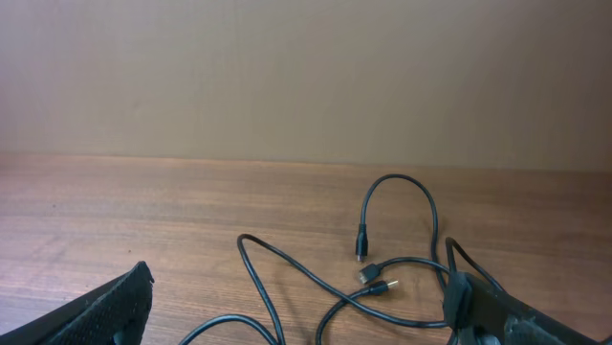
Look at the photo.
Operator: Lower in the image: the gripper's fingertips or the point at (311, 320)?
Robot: The point at (311, 320).
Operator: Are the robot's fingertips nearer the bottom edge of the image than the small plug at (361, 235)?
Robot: Yes.
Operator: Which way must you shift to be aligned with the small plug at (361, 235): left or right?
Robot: Right.
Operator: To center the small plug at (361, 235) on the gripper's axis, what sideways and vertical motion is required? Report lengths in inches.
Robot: 2.8 inches right and 6.2 inches down.
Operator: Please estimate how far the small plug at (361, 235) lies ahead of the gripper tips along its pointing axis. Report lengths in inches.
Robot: 9.5 inches.
